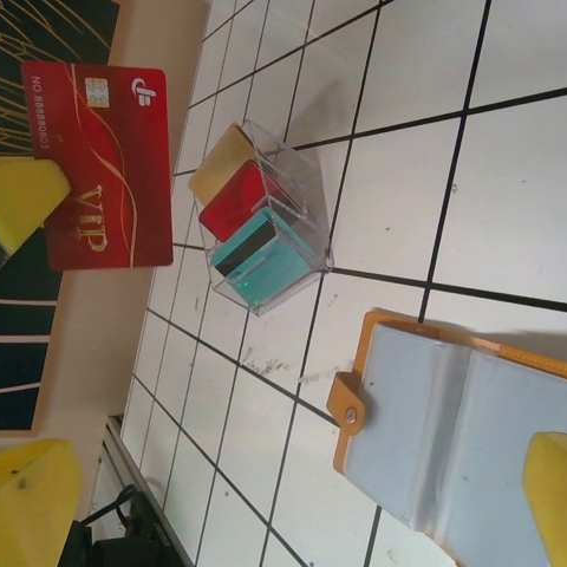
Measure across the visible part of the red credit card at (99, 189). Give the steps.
Actual size ≈ 8.4 cm
Edge pixels: (93, 64), (103, 268)
Size in pixels = √((103 − 93)² + (268 − 64)²) = 204 px
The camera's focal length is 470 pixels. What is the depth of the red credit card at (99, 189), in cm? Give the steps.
Depth = focal length × actual size ÷ size in pixels = 470 × 8.4 ÷ 204 = 19.4 cm
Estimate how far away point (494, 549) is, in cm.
19.9
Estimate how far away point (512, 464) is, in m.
0.197
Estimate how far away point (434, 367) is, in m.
0.236
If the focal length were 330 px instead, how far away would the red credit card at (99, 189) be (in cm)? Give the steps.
Depth = focal length × actual size ÷ size in pixels = 330 × 8.4 ÷ 204 = 13.6 cm
